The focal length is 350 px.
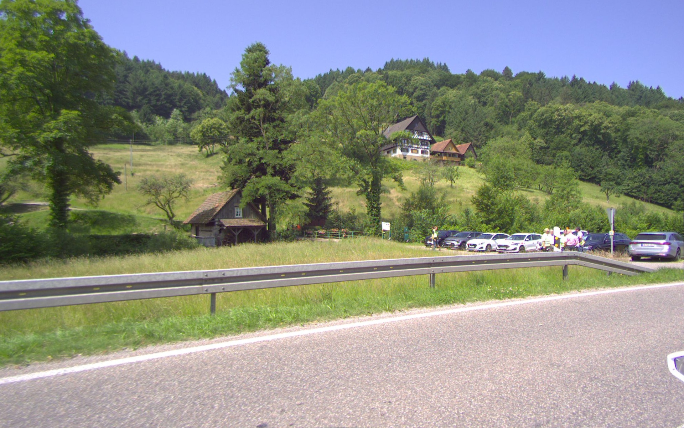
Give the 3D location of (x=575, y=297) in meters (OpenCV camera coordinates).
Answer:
(4.54, 1.52, 6.90)

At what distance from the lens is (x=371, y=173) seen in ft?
157

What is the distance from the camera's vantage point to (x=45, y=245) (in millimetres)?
19482

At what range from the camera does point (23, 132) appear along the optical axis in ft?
92.6

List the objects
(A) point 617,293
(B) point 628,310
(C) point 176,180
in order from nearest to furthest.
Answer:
(B) point 628,310
(A) point 617,293
(C) point 176,180

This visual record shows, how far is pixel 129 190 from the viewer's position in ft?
218

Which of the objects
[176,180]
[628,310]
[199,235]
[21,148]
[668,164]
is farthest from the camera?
[668,164]

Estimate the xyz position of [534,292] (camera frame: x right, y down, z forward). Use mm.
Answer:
(3861, 1474, 7127)

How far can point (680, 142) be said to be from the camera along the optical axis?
56598 mm

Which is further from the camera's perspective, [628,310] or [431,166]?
[431,166]

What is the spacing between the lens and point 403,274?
6.34m

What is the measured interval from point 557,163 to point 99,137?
6045cm

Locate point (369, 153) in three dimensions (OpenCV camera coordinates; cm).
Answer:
(344, -838, 4893)

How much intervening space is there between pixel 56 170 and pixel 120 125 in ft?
20.0

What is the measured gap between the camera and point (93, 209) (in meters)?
48.1

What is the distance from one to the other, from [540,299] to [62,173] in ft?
118

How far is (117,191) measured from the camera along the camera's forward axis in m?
65.7

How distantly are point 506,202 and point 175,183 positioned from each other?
1656 inches

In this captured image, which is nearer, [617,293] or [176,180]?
[617,293]

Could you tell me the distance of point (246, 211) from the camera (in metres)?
40.4

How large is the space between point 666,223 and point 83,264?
54.2 metres

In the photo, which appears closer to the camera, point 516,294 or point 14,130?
point 516,294

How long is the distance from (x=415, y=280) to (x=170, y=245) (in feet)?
68.4
